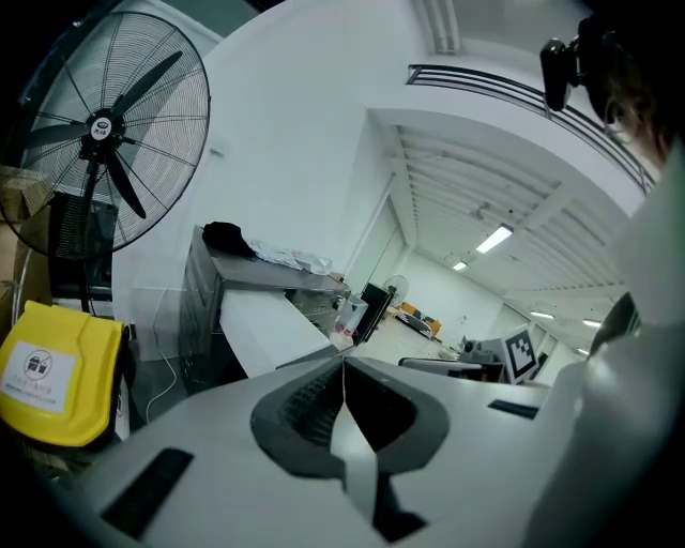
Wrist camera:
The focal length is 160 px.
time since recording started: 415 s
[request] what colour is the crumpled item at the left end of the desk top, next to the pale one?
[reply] It's black.
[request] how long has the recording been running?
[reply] The recording has been running for 415 s.
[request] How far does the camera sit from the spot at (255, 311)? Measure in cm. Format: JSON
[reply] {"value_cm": 31.5}
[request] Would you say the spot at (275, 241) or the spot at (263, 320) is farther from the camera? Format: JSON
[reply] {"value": "spot at (275, 241)"}
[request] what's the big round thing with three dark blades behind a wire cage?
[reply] an industrial fan
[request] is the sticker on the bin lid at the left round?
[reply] No, the sticker on the bin lid is rectangular.
